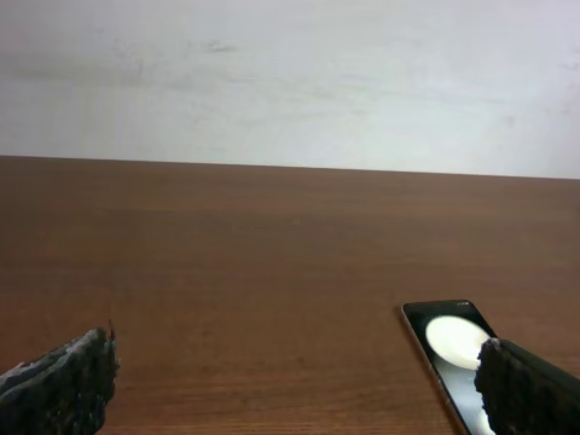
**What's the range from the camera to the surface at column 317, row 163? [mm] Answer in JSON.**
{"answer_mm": 626}

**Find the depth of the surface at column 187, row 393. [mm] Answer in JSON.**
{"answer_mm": 275}

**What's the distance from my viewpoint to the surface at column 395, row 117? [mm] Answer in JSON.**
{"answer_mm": 595}

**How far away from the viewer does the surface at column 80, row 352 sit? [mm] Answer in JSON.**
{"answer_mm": 83}

